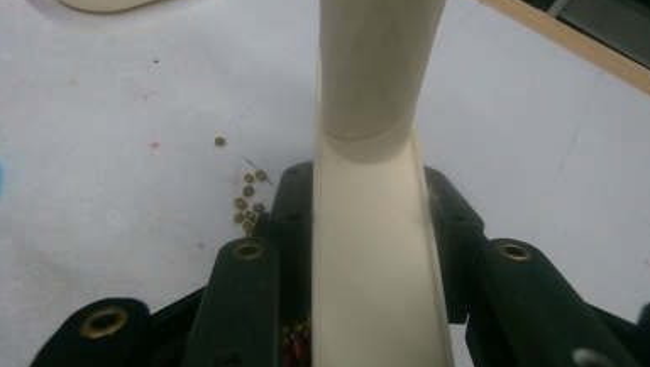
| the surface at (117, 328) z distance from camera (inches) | 2.3 |
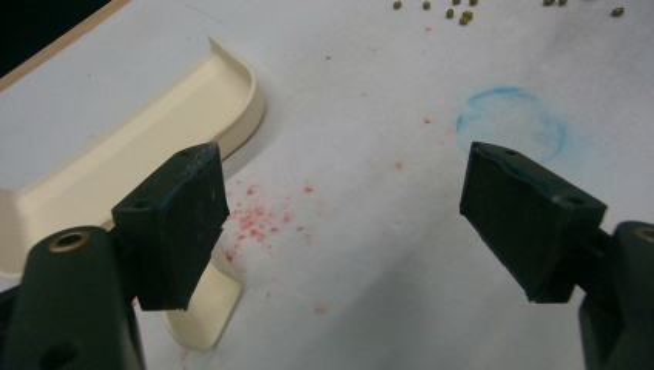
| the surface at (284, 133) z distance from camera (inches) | 7.6 |
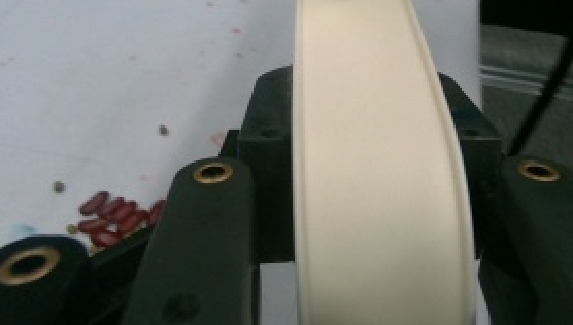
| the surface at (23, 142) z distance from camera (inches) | 10.6 |
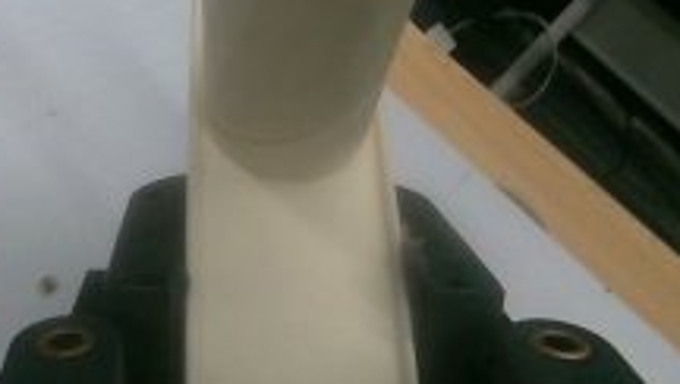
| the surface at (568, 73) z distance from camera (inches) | 72.9 |
